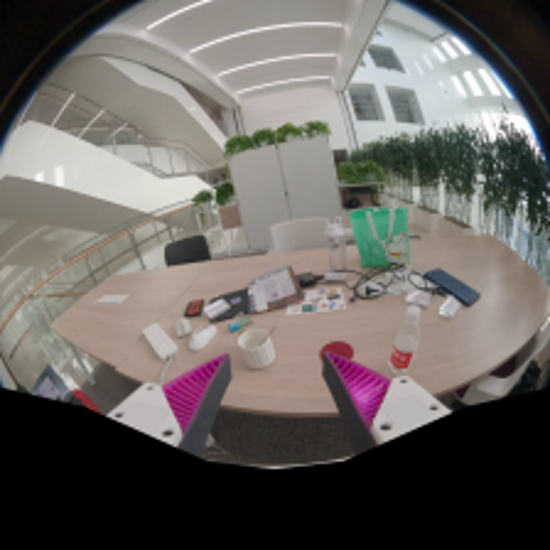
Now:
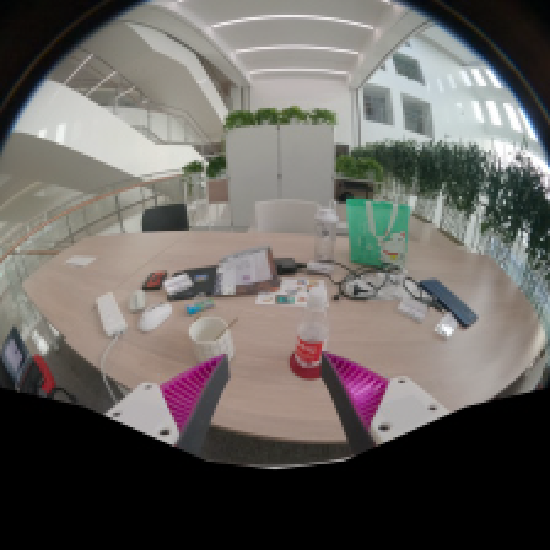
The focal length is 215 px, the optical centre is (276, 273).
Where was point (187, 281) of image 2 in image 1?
[224, 304]
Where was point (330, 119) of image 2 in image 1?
[323, 130]
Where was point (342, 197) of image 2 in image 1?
[349, 204]
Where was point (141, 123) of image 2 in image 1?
[142, 160]
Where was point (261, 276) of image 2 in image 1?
[287, 291]
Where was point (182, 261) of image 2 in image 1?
[215, 288]
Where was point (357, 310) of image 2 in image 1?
[371, 307]
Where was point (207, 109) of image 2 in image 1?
[203, 137]
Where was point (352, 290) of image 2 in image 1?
[364, 292]
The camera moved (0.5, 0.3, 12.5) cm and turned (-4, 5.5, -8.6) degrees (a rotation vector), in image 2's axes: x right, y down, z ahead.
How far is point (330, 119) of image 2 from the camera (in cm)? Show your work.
In image 1: (323, 130)
Lens distortion: too large to triangulate
Depth ~ 241.4 cm
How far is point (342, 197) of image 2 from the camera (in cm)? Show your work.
In image 1: (349, 204)
Lens distortion: too large to triangulate
Depth ~ 302.8 cm
